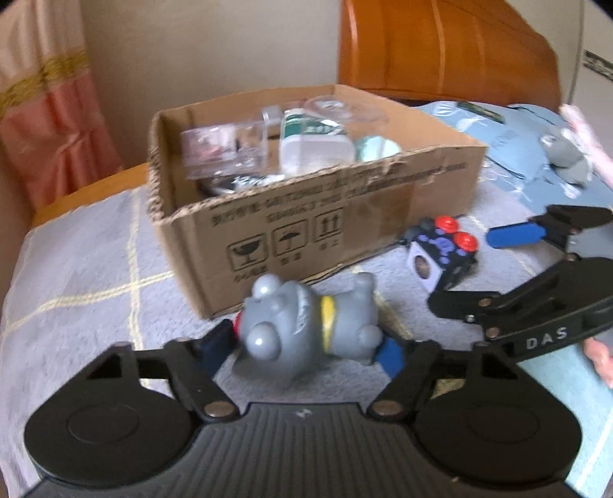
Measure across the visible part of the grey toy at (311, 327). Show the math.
Real size: about 6.3 cm
Edge pixels: (238, 329), (378, 327)
Size in the image = sqrt((378 - 238)^2 + (329 - 327)^2) = 140 px
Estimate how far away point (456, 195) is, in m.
0.209
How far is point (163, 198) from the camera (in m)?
0.135
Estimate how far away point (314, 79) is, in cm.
81.5
